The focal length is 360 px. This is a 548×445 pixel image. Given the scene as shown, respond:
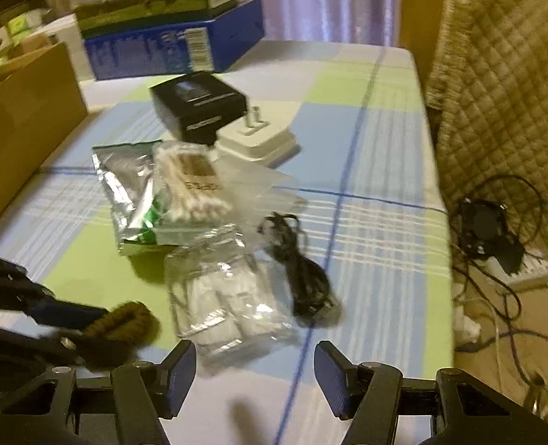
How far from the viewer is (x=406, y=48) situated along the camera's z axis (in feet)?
1.977

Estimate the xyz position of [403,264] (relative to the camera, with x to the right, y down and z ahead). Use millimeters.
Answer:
(93, 28, 251)

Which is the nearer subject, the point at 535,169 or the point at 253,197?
the point at 253,197

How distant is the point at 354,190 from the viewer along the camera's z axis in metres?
0.313

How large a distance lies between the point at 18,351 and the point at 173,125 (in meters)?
0.299

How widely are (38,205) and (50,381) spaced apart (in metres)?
0.347

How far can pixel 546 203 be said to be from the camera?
23.20 inches

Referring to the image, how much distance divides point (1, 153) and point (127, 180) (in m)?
0.197

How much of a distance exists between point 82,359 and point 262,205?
0.169 metres

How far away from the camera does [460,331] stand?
1.619 ft

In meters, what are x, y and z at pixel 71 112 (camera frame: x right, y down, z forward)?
(-0.290, -0.168, 0.456)

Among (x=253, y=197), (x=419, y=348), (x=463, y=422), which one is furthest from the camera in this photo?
(x=253, y=197)

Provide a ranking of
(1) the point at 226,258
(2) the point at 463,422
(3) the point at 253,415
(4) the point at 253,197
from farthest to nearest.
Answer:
(4) the point at 253,197 > (1) the point at 226,258 > (3) the point at 253,415 > (2) the point at 463,422

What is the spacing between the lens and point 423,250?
0.258 m

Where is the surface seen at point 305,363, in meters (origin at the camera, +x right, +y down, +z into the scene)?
(0.019, 0.082, 0.201)

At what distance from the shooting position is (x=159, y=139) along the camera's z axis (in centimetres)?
40.9

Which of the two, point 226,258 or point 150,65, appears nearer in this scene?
point 226,258

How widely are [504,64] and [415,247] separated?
1.530ft

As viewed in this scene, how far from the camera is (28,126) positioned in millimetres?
373

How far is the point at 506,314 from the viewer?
53.9cm

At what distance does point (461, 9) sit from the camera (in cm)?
46.0

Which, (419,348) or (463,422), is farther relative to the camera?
(419,348)

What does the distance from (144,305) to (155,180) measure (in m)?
0.098
